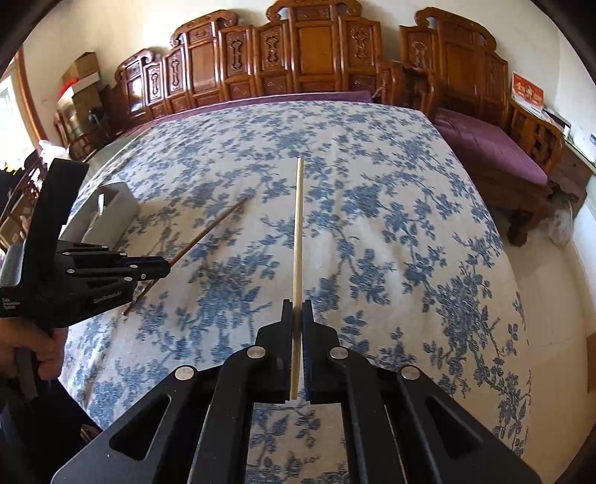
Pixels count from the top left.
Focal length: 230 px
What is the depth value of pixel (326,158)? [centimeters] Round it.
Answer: 34 cm
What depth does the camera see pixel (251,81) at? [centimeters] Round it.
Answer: 105 cm
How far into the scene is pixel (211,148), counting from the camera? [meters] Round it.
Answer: 0.42 m
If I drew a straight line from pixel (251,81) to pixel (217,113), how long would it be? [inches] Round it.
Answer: 28 in
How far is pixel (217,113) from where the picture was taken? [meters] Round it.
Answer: 0.60 m
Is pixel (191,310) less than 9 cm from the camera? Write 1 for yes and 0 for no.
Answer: 0
